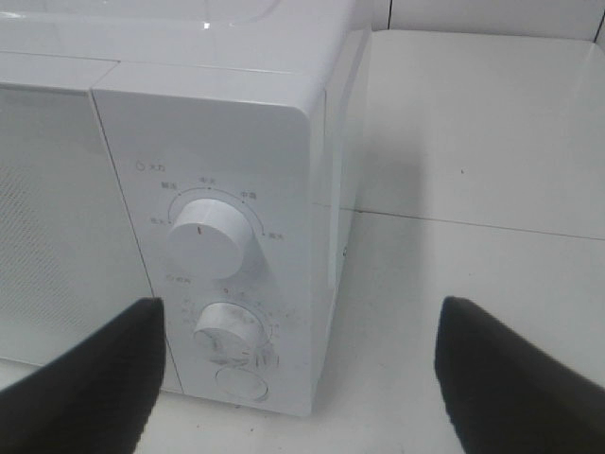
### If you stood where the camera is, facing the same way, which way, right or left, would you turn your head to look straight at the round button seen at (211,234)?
left

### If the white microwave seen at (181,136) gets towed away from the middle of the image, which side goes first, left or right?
left

